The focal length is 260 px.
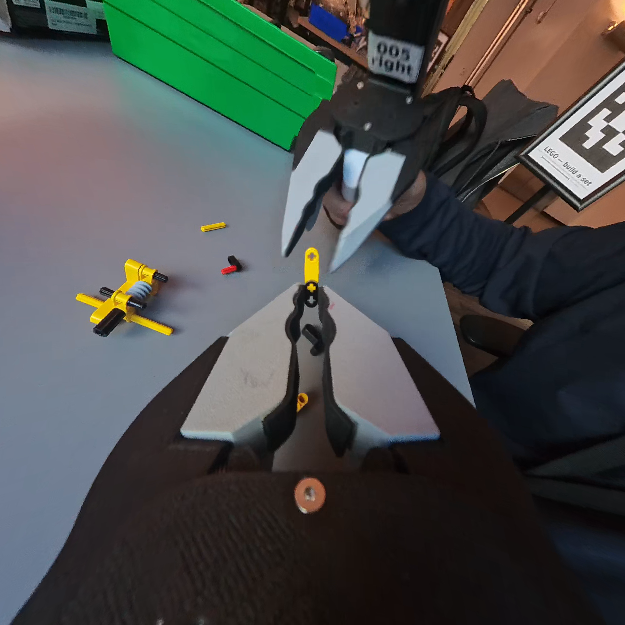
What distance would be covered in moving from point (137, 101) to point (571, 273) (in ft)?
1.814

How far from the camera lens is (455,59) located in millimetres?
4621

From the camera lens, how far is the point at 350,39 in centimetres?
212.9

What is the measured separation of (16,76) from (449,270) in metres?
0.522

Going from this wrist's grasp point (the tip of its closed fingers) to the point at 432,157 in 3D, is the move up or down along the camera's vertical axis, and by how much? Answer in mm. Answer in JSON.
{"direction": "up", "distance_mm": 546}

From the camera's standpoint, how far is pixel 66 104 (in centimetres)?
25.9

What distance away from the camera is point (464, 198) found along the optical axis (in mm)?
982

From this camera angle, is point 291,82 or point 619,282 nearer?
point 619,282

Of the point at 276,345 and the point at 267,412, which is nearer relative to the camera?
the point at 267,412

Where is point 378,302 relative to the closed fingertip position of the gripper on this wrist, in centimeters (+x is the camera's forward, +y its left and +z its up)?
(12.3, -7.0, -0.5)

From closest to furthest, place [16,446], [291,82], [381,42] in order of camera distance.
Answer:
[16,446]
[381,42]
[291,82]

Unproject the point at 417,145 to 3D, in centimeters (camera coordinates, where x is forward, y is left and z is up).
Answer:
(19.4, -7.8, 12.4)

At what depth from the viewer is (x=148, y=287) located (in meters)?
0.165

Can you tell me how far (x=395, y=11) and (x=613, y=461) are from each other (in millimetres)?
351

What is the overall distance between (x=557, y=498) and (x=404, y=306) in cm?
20.4

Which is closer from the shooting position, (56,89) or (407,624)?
(407,624)

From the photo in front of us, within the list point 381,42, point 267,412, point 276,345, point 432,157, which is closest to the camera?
point 267,412

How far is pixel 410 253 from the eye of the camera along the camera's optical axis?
0.355m

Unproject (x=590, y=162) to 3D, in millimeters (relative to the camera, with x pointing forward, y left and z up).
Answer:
(697, -741, 400)

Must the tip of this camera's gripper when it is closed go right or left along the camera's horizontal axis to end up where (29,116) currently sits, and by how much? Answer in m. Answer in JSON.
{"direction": "left", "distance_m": 0.248}

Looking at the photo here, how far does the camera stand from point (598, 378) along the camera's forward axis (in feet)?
0.755

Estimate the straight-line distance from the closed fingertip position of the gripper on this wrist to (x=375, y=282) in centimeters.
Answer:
16.0

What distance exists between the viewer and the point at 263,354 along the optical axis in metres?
0.088

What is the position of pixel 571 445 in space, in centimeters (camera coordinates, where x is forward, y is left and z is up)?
(23.3, -23.1, -11.9)

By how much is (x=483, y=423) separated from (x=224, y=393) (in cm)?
6.9

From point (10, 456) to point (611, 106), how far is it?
3.911 feet

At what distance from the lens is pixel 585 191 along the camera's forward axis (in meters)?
0.710
